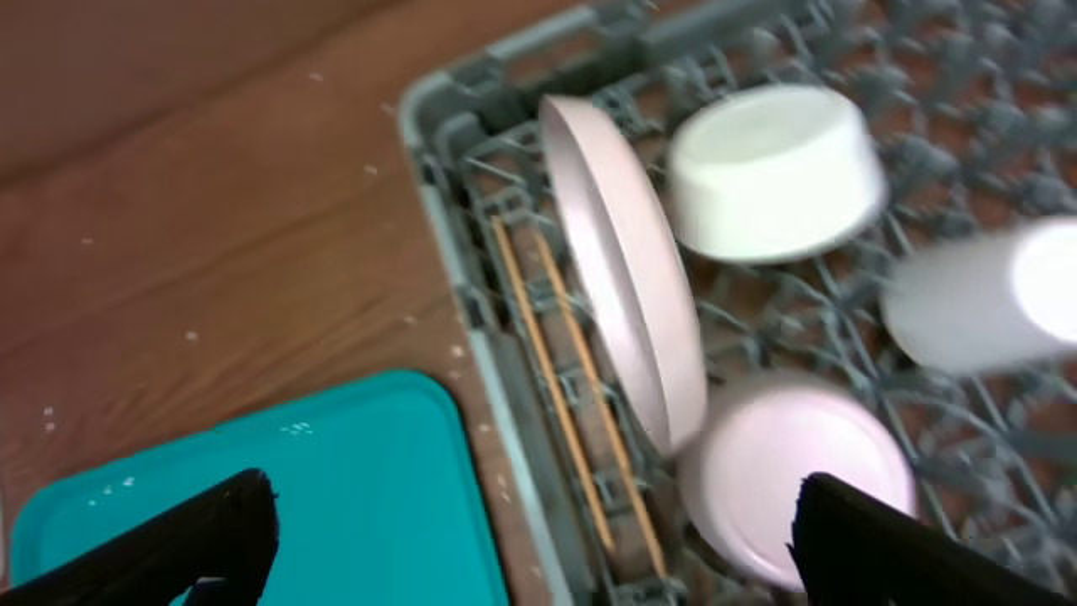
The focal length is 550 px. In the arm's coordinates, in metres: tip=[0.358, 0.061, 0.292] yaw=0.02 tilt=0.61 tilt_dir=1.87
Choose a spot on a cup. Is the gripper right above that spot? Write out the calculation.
Cup: pixel (992, 295)
Where the gripper would land: (616, 416)
Offset right in the picture ≈ 0.177 m
Offset up in the picture ≈ 0.060 m
Picture right, in the arm's axes = (cos(yaw), sin(yaw)) = (cos(0.02), sin(0.02)) = (1.000, 0.020)
Picture up, in the arm's axes = (-sin(yaw), cos(yaw)) = (-0.020, 1.000)
Move = offset right × picture right + offset up × picture up = 0.177 × (1.000, 0.020) + 0.060 × (-0.020, 1.000) = (0.176, 0.064) m
Goal = tip + move = (0.358, 0.061) + (0.176, 0.064) = (0.534, 0.125) m
Distance to move = √(0.176² + 0.064²) = 0.187 m
Lined up (within 0.02 m)? 0.187 ≥ 0.02, so no
